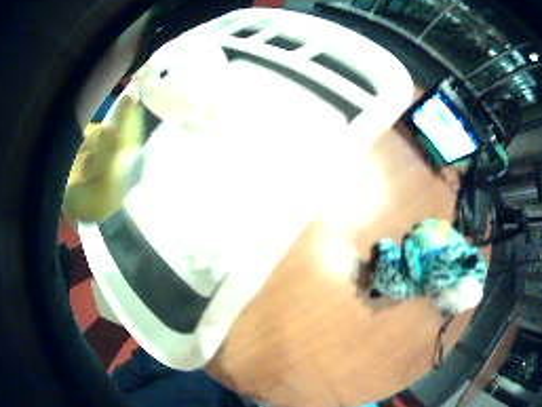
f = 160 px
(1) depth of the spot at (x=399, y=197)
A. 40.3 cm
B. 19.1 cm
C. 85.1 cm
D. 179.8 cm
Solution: B. 19.1 cm
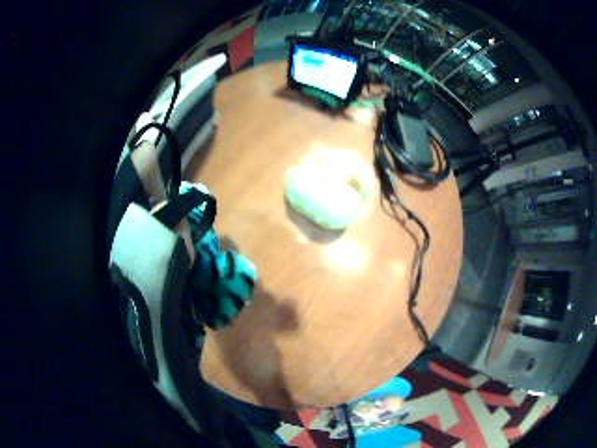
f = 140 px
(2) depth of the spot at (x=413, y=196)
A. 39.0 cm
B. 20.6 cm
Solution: B. 20.6 cm
